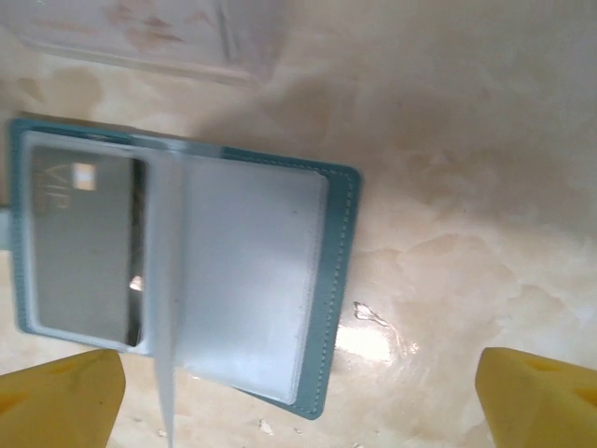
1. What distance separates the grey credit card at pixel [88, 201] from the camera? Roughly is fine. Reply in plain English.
The distance from the camera to the grey credit card at pixel [88, 201] is 15 cm.
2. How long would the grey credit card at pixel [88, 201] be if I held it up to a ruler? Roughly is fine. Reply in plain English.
At full length, the grey credit card at pixel [88, 201] measures close to 8 cm.
